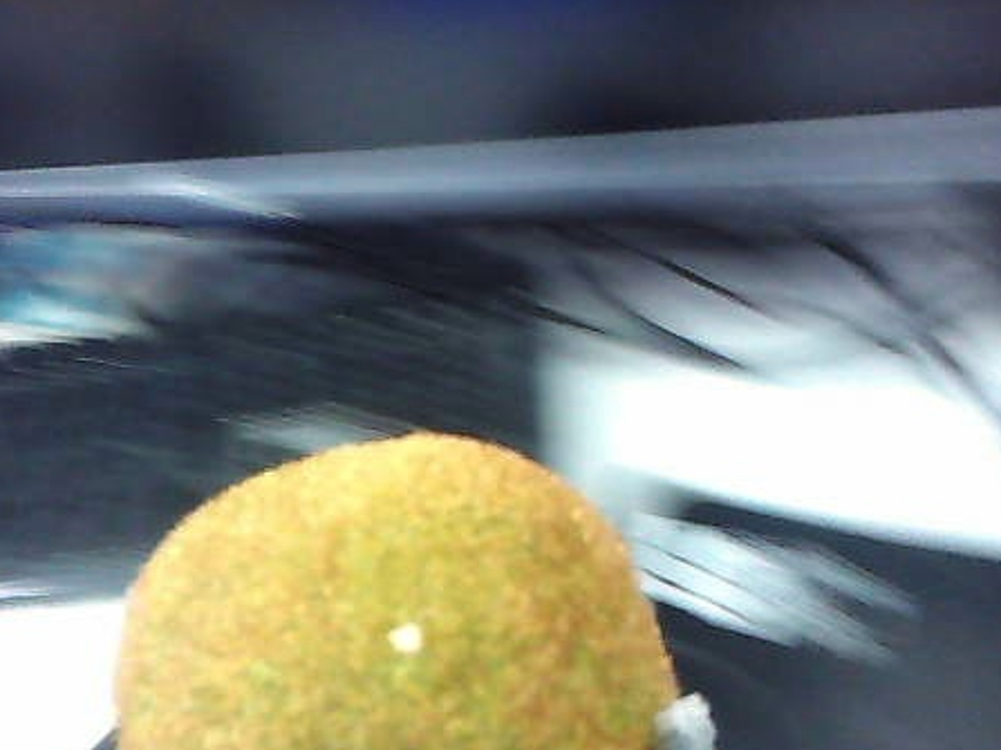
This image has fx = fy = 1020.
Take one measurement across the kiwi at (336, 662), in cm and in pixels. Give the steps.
Physical span ≈ 5.2 cm
Edge pixels: (119, 662), (668, 662)
Apparent span = 668 - 119 = 549 px
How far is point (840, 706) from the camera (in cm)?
35.4
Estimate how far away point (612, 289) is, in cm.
48.5
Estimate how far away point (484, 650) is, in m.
0.09
